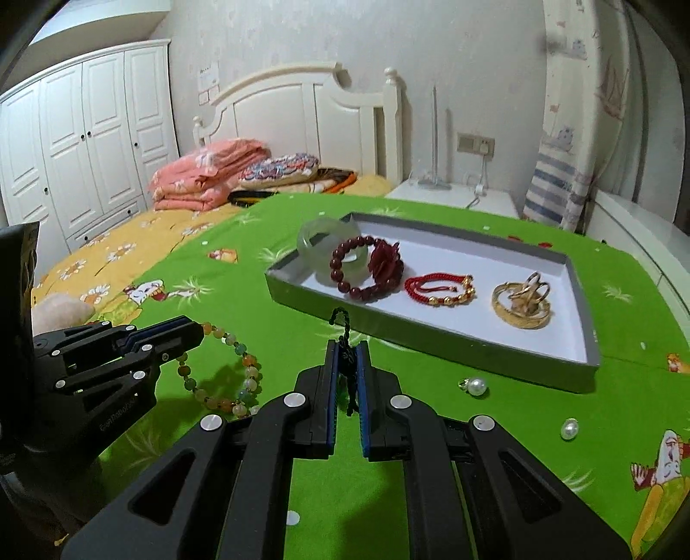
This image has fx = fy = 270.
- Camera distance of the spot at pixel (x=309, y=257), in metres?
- 0.258 m
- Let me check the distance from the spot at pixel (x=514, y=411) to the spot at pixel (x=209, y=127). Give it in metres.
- 2.141 m
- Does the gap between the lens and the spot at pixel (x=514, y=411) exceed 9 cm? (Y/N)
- Y
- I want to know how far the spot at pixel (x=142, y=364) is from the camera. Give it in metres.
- 0.109 m
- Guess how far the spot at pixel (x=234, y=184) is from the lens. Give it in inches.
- 47.6 in
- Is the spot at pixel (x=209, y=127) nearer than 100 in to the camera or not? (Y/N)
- Y
